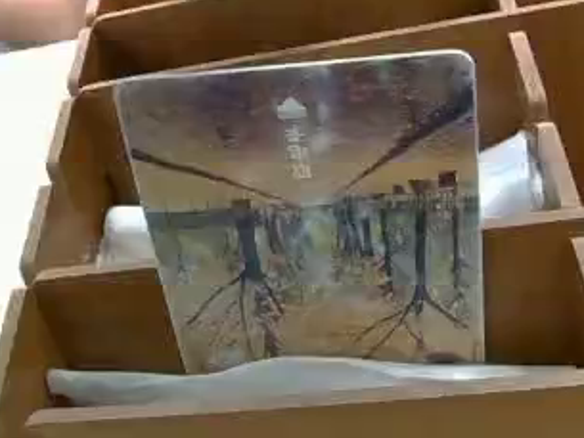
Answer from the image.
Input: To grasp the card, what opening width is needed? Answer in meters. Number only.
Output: 0.050
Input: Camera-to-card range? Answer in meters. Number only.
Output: 0.121
